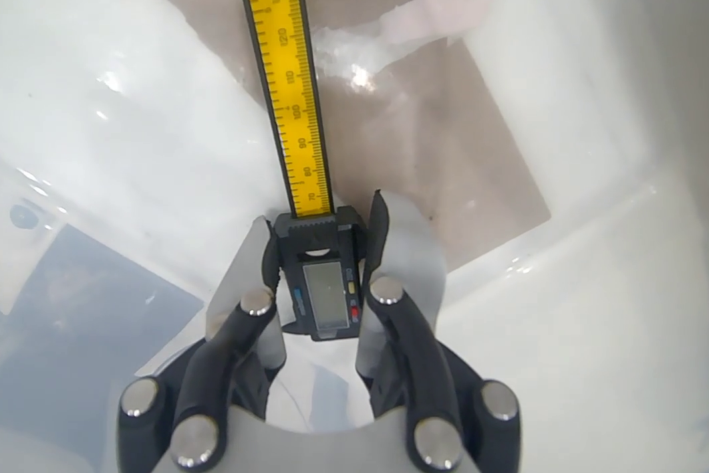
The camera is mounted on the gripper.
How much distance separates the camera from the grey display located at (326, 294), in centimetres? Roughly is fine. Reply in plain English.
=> The estimated depth of the grey display located at (326, 294) from the camera is 13 centimetres.
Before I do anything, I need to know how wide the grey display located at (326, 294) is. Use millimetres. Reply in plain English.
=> A gripper closing on the grey display located at (326, 294) needs an opening of about 14 millimetres.
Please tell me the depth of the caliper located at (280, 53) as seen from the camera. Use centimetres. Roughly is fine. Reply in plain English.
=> Looking through the camera, the caliper located at (280, 53) is about 8 centimetres away.
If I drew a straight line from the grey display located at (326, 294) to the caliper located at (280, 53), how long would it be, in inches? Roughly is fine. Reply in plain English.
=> A straight line from the grey display located at (326, 294) to the caliper located at (280, 53) would be 3 inches long.
